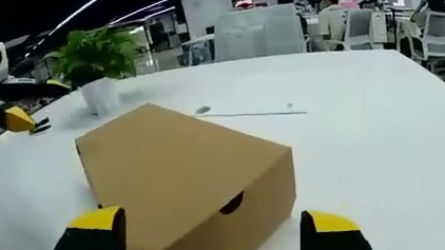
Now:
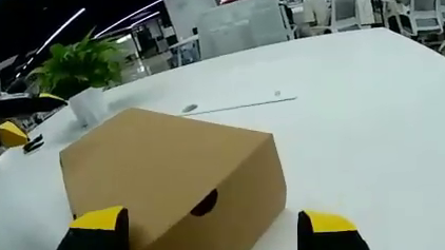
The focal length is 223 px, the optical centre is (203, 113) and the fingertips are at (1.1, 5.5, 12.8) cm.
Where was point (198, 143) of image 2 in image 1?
[221, 149]
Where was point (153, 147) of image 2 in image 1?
[175, 146]
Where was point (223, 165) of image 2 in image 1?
[243, 174]
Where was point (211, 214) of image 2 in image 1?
[233, 214]
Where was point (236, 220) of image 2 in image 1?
[250, 223]
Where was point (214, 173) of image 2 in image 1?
[237, 179]
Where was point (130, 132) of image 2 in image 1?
[148, 129]
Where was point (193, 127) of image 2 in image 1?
[213, 131]
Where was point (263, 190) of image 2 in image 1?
[275, 198]
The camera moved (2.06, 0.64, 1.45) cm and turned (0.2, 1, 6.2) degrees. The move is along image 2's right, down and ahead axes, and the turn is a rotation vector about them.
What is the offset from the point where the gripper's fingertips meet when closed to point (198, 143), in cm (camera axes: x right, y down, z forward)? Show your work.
In image 1: (221, 149)
Lens distortion: small
With the camera's turn undone = (221, 149) rotated by (-0.2, -1, -6.2) degrees = (221, 148)
Parallax in x = 221 − 198 = 23 px
Pixels from centre = 221 − 203 = 18 px
Depth = (focal length × move right − pixels from centre × move ahead) / parallax = (223 × 2.06 − 18 × 1.45) / 23 = (459.38 − 26.1) / 23 = 433.28 / 23 = 18.8 cm
Right of the camera = (x − centre x) × depth / focal length = (198 − 203) × 18.8 / 223 = -0.4 cm
Down from the camera = (y − centre y) × depth / focal length = (143 − 113) × 18.8 / 223 = 2.5 cm
Offset = (right, down, depth) − fingertips = (-0.4, 2.5, 18.8) − (1.1, 5.5, 12.8) = (-1.5, -3.0, 6.0) cm
Between the fingers? no
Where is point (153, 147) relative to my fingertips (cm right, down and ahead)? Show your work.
In image 1: (175, 146)
Lens distortion: small
With the camera's turn undone = (175, 146) rotated by (-0.2, -1, -6.2) degrees = (175, 150)
Parallax in x = 175 − 153 = 22 px
Pixels from centre = 175 − 203 = -28 px
Depth = (focal length × move right − pixels from centre × move ahead) / parallax = (223 × 2.06 − (-28) × 1.45) / 22 = (459.38 − (-40.6)) / 22 = 499.98 / 22 = 22.7 cm
Right of the camera ≈ -5.3 cm
Down from the camera ≈ 3.6 cm
Offset = (right, down, depth) − fingertips = (-5.3, 3.6, 22.7) − (1.1, 5.5, 12.8) = (-6.4, -1.9, 9.9) cm
Between the fingers? no
